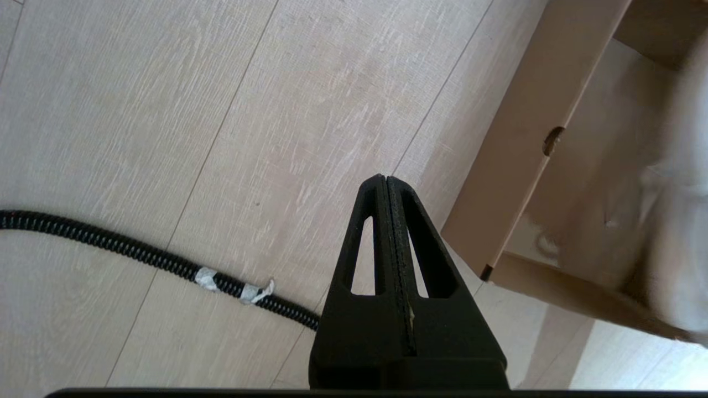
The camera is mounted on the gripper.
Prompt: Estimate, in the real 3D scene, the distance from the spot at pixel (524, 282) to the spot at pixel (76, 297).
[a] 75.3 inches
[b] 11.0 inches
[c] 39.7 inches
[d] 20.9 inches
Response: d

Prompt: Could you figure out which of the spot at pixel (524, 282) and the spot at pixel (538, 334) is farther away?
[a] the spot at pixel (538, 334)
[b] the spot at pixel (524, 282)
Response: a

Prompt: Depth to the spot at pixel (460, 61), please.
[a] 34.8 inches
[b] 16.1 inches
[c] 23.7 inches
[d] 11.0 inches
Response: b

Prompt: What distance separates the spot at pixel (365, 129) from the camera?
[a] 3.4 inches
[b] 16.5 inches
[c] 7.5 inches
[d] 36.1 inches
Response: b

